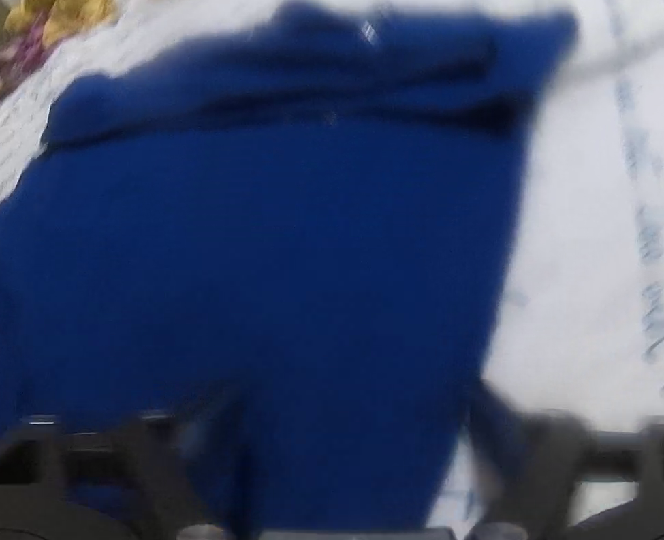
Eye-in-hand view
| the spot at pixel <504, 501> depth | 6.3 centimeters |
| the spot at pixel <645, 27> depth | 29.9 centimeters |
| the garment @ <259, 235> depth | 23.9 centimeters |
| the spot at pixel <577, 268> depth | 17.9 centimeters |
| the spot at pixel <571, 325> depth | 16.4 centimeters |
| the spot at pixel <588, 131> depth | 23.4 centimeters |
